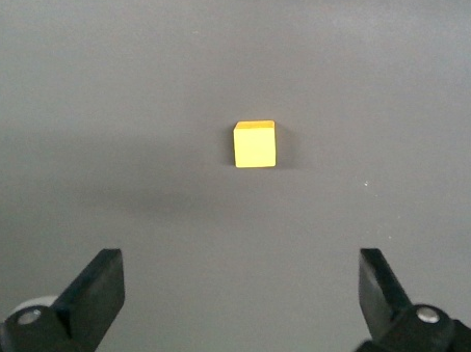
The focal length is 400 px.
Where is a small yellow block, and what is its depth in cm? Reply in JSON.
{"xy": [253, 135], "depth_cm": 49.8}
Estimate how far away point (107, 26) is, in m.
0.533
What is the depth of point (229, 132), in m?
0.552
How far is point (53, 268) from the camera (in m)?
0.601
